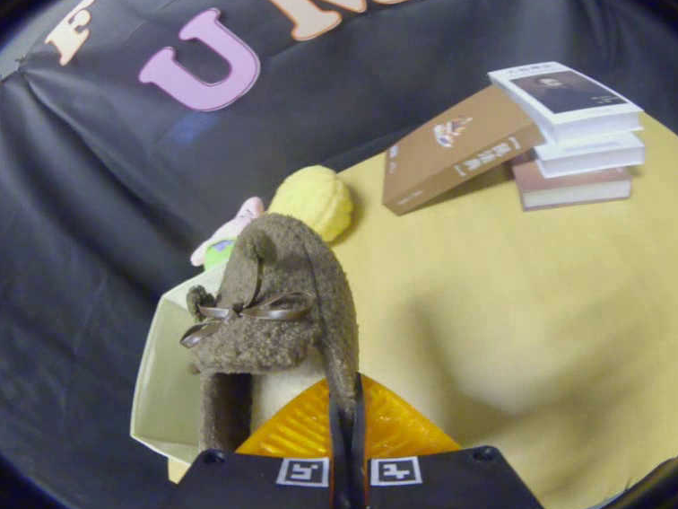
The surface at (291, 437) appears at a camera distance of 8 cm.
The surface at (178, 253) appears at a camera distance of 90 cm.
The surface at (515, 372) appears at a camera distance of 25 cm.
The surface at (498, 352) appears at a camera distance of 27 cm.
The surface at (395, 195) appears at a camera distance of 45 cm.
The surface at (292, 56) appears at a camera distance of 54 cm.
